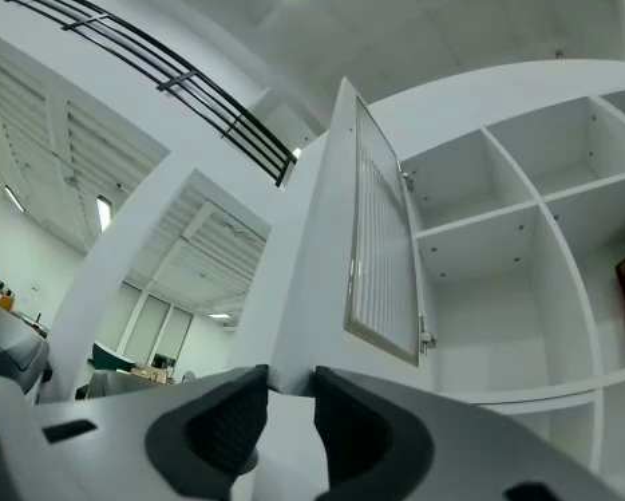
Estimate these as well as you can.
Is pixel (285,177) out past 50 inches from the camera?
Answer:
yes
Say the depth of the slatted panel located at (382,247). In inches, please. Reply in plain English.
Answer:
Close to 9.0 inches.
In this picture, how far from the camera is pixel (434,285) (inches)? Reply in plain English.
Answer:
Pixel (434,285) sits about 21.6 inches away.
